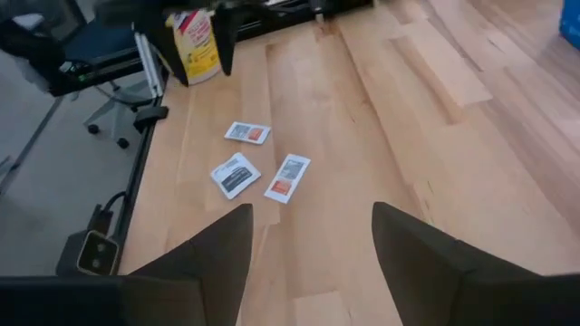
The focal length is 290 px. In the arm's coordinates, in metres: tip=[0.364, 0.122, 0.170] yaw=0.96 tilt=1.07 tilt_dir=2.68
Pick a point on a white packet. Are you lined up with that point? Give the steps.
White packet: at (283, 186)
Going straight down, the gripper lands at: (356, 319)
Gap right in the image: about -0.063 m
Gap up in the image: about 0.144 m
Image right, in the arm's axes = (cos(yaw), sin(yaw)) = (cos(0.96), sin(0.96)) = (0.574, 0.819)
Image up, in the arm's axes = (-sin(yaw), cos(yaw)) = (-0.819, 0.574)
Move = gap right * image right + gap up * image up = -0.063 * (0.574, 0.819) + 0.144 * (-0.819, 0.574) = (-0.154, 0.031) m
Target = tip + move = (0.364, 0.122) + (-0.154, 0.031) = (0.210, 0.153) m
Distance to move = sqrt((-0.154)^2 + 0.031^2) = 0.157 m
Lined up (within 0.02 m)? 0.157 >= 0.02, so no
